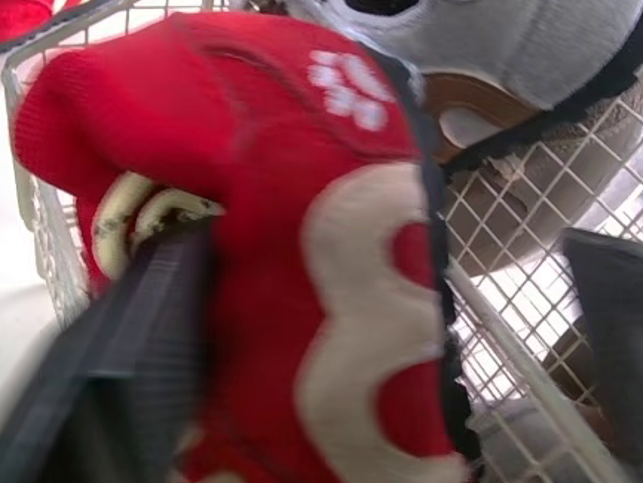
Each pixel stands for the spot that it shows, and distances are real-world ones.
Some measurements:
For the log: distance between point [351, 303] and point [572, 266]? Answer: About 1.8 in.
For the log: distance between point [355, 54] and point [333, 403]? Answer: About 2.2 in.
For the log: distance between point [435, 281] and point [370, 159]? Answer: About 0.8 in.
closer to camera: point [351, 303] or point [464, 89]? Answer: Point [351, 303] sits closer.
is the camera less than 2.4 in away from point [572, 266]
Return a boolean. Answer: False
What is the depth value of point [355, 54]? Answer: Roughly 3.8 in.
